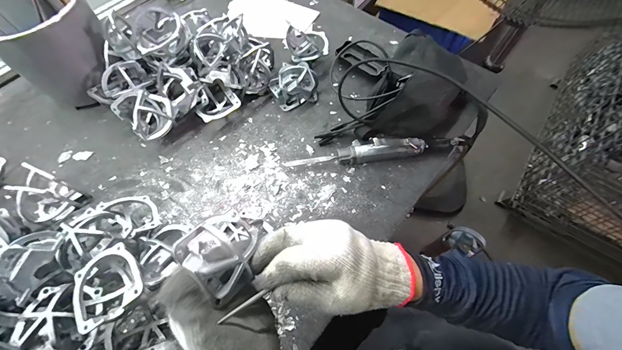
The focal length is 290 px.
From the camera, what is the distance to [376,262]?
0.925ft

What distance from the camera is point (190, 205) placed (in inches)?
19.45

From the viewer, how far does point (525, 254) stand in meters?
1.35

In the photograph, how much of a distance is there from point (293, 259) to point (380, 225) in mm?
255

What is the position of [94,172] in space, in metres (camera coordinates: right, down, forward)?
(-0.395, -0.005, 0.528)

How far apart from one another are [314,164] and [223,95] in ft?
0.78

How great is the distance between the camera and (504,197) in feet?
4.48

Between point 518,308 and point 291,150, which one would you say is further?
point 291,150

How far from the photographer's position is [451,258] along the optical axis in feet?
1.17

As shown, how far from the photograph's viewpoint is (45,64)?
506mm

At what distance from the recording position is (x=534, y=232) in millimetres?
1287

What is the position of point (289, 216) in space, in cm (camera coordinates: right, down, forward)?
(-3.5, 6.8, 48.4)

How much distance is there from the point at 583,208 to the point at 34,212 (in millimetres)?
1530

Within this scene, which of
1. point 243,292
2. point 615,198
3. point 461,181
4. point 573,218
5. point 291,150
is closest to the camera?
point 243,292

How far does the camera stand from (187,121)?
56.8cm

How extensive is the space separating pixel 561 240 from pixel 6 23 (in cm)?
178.3

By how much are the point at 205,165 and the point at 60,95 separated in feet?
1.06

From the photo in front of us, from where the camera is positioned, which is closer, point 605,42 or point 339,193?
point 339,193

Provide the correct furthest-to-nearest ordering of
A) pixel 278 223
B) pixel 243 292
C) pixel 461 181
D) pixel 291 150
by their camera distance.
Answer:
1. pixel 461 181
2. pixel 291 150
3. pixel 278 223
4. pixel 243 292

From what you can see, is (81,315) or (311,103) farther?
(311,103)

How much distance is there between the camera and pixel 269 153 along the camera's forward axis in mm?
537

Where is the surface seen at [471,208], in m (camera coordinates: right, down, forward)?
(0.789, 0.165, 1.421)

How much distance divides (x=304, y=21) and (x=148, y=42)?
368 millimetres
